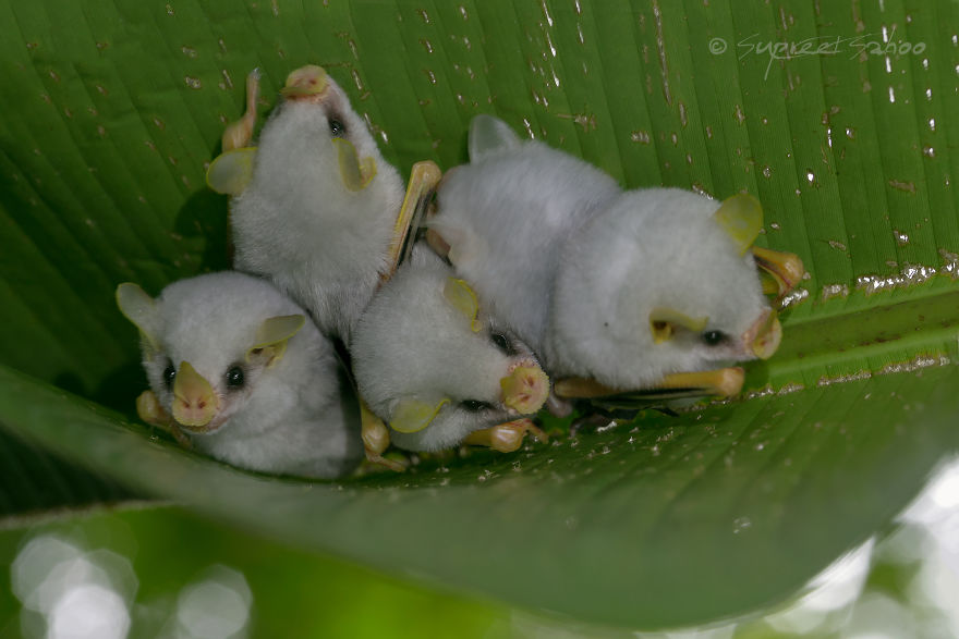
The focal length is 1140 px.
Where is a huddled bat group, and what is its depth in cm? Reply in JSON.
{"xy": [449, 305], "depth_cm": 15.8}
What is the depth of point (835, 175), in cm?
15.4
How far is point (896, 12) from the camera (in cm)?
14.5
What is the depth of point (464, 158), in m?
0.169
